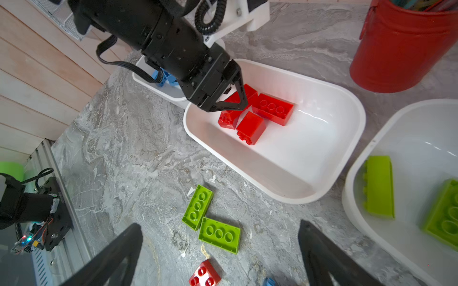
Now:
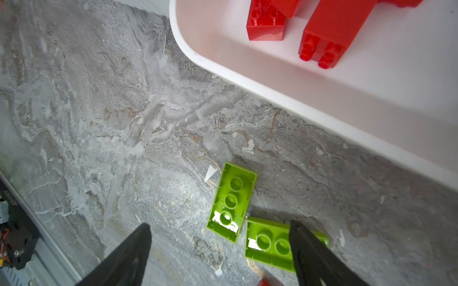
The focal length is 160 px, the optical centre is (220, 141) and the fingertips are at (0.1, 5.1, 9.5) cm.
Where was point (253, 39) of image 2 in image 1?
[222, 127]
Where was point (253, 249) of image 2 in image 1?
[204, 234]
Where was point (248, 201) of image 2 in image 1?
[207, 208]
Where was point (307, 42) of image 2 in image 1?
[238, 133]
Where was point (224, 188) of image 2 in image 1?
[195, 199]
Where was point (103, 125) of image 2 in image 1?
[138, 158]
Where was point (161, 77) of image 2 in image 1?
[176, 137]
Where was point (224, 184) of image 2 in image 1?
[195, 196]
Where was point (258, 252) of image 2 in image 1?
[206, 236]
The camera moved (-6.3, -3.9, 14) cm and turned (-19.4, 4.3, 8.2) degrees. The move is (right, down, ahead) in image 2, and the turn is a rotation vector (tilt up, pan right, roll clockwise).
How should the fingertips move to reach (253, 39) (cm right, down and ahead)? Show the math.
In image 1: (222, 127)
Lens distortion: small
Without the rotation = (222, 127) rotated by (19.4, -4.3, -8.2) degrees = (203, 69)
Disparity in x = 203 − 253 = -50 px
Pixels from centre = 203 − 220 = -17 px
Depth = (focal length × move right − pixels from centre × move ahead) / disparity = (160 × (-6.3) − (-17) × 14) / (-50) = (-1008 − (-238)) / (-50) = -770 / (-50) = 15.4 cm
Right of the camera ≈ 3.1 cm
Down from the camera ≈ -9.1 cm
Offset = (right, down, depth) − fingertips = (3.1, -9.1, 15.4) − (0.1, 5.1, 9.5) = (3.0, -14.2, 5.9) cm
Is that point where the fingertips would close? no
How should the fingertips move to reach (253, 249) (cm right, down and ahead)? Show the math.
In image 1: (204, 234)
Lens distortion: small
Without the rotation = (204, 234) rotated by (19.4, -4.3, -8.2) degrees = (203, 174)
Disparity in y = 174 − 249 = -75 px
Pixels from centre = 174 − 141 = 33 px
Depth = (focal length × move down − pixels from centre × move ahead) / disparity = (160 × (-3.9) − 33 × 14) / (-75) = (-624 − 462) / (-75) = -1086 / (-75) = 14.5 cm
Right of the camera ≈ 3.0 cm
Down from the camera ≈ 9.1 cm
Offset = (right, down, depth) − fingertips = (3.0, 9.1, 14.5) − (0.1, 5.1, 9.5) = (2.9, 4.0, 5.0) cm
Is that point where the fingertips would close? no
